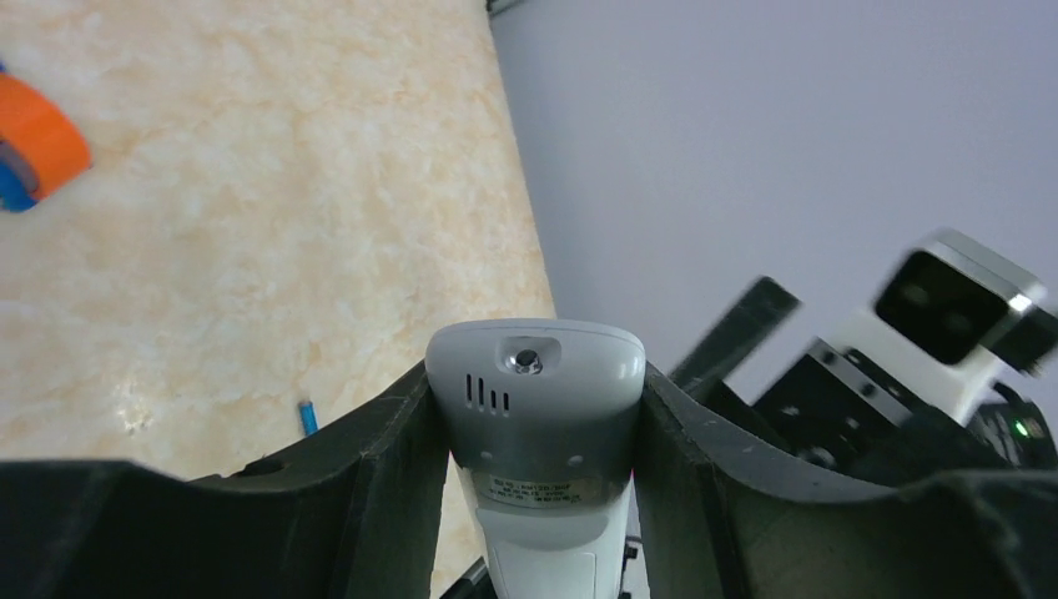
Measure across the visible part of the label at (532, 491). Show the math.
True span ~ 2.8 cm
Edge pixels: (479, 489), (597, 495)
Span in the image = sqrt((597 - 479)**2 + (495 - 489)**2) = 118 px
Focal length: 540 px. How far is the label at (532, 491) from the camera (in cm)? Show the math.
Distance = focal length * true span / span in the image = 540 * 2.8 / 118 = 12.8 cm
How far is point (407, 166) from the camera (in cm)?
60.3
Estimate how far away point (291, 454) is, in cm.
8.1
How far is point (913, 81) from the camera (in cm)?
61.9
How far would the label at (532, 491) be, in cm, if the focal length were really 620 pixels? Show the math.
Distance = focal length * true span / span in the image = 620 * 2.8 / 118 = 14.7 cm
